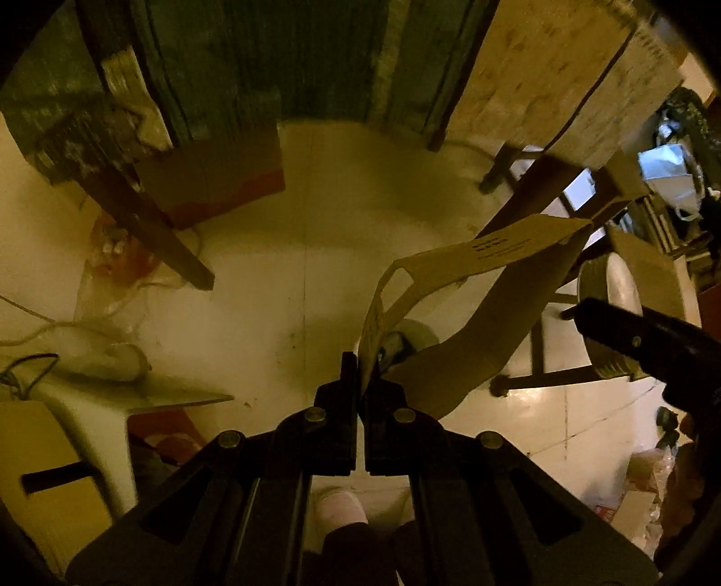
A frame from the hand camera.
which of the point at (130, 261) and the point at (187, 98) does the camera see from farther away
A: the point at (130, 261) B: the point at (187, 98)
A: the point at (130, 261)

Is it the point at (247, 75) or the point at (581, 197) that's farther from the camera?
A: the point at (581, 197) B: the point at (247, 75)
A: the point at (581, 197)

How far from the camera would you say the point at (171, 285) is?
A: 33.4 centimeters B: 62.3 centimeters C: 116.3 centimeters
B: 62.3 centimeters

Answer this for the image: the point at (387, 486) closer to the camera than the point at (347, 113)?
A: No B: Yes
A: No

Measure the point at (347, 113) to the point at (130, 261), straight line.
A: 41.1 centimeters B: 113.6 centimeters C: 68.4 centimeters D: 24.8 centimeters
C: 68.4 centimeters

